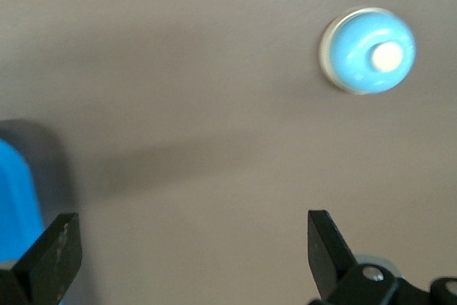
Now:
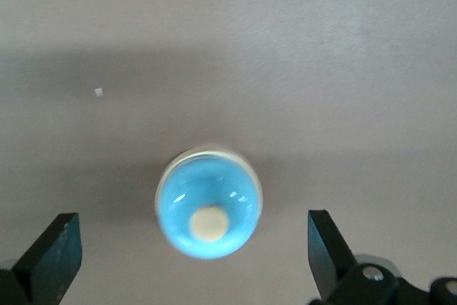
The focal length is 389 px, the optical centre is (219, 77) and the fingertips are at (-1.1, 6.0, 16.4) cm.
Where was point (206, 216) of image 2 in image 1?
[383, 55]
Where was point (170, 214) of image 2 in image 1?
[350, 67]
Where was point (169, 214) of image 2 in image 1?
[349, 68]
